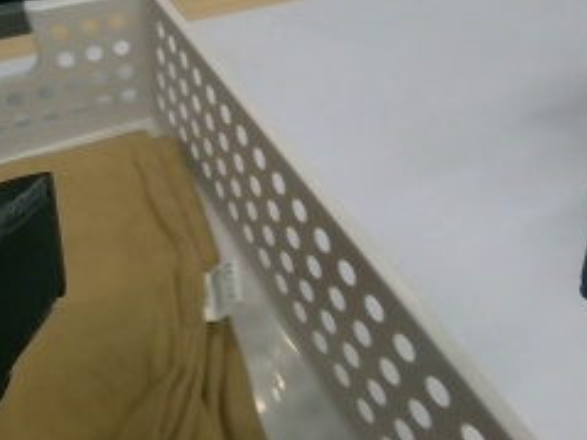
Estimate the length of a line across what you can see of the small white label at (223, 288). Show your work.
True size ≈ 2.4 cm
Opposite edges: (223, 261), (223, 318)
Size in pixels = 318 − 261 = 57 px
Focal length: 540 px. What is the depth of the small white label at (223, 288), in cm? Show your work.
Depth = focal length × true size ÷ size in pixels = 540 × 2.4 ÷ 57 = 22.7 cm
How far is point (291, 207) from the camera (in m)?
0.202
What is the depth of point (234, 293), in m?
0.213
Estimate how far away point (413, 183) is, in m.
0.313
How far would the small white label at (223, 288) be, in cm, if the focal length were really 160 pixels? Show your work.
Depth = focal length × true size ÷ size in pixels = 160 × 2.4 ÷ 57 = 6.7 cm
